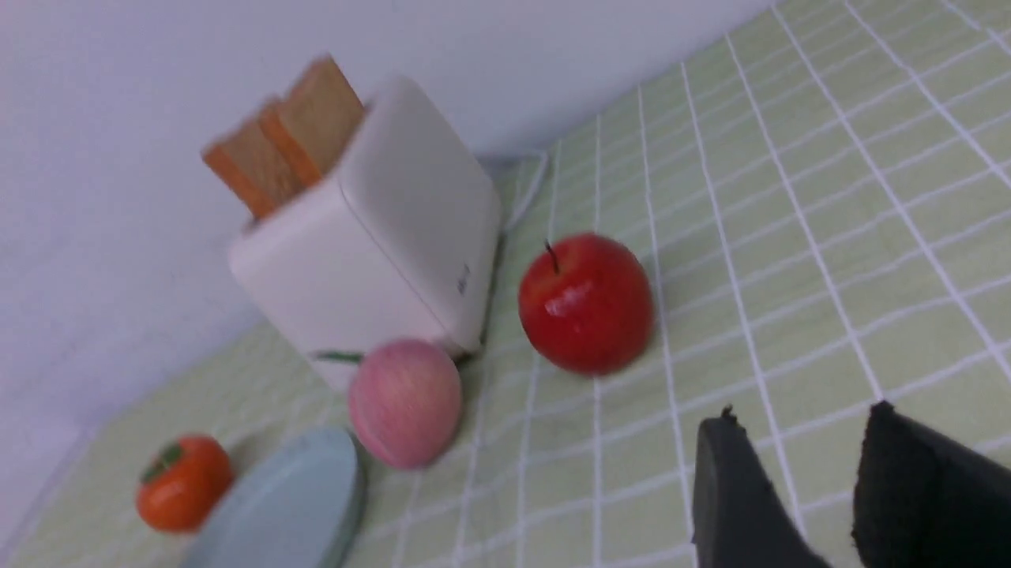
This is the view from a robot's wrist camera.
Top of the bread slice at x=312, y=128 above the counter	223 mm
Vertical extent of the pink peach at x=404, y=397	75 mm
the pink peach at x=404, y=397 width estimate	73 mm
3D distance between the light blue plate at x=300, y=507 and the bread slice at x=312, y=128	279 mm
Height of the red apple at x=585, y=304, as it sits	74 mm
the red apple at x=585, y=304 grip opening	79 mm
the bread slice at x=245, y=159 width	43 mm
